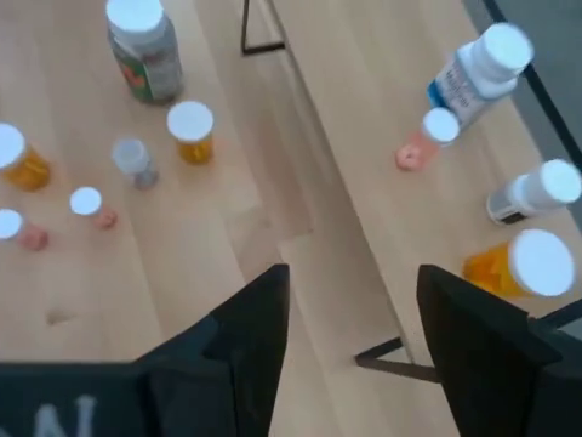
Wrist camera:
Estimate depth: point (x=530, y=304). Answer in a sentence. Its depth is about 30.3 cm.
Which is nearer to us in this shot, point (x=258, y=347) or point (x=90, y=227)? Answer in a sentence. Point (x=258, y=347) sits closer.
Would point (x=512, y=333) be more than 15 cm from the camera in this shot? No
